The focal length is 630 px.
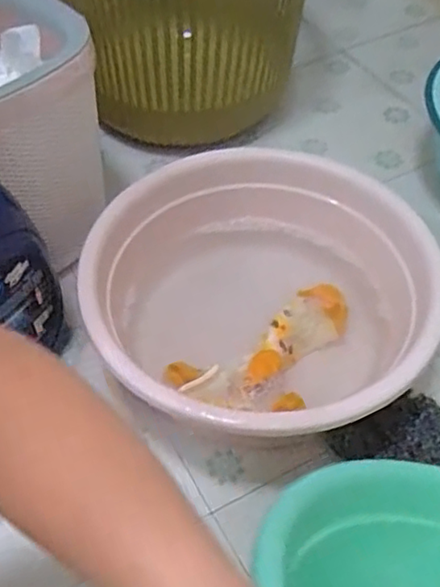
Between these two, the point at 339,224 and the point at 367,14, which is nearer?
the point at 339,224

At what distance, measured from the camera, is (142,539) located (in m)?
0.26

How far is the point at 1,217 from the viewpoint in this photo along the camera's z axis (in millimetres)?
553

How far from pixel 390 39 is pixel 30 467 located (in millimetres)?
1107

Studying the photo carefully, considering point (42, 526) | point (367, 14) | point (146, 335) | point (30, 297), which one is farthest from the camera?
point (367, 14)

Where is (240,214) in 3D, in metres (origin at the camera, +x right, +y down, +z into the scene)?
(0.024, -0.093, 0.759)

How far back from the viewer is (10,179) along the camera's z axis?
0.64 m

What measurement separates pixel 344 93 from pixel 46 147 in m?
0.53

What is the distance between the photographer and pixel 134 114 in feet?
2.90

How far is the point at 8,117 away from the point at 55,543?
44.9 cm

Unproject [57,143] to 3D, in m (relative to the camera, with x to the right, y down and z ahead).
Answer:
(-0.169, -0.155, 0.655)

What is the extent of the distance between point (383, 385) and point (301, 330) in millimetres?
168

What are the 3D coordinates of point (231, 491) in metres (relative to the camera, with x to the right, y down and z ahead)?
(0.012, 0.201, 0.625)

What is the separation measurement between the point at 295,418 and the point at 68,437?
290 millimetres

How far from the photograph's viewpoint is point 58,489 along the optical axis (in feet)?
0.85

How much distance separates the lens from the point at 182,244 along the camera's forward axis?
0.75 m

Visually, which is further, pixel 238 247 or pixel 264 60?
pixel 264 60

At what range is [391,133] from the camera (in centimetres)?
102.5

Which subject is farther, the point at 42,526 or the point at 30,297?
the point at 30,297

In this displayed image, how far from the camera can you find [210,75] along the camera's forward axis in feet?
2.73

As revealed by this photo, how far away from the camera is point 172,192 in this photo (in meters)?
0.73

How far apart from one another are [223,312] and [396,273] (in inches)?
7.87

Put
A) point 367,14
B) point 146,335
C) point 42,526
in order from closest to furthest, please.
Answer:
point 42,526 → point 146,335 → point 367,14
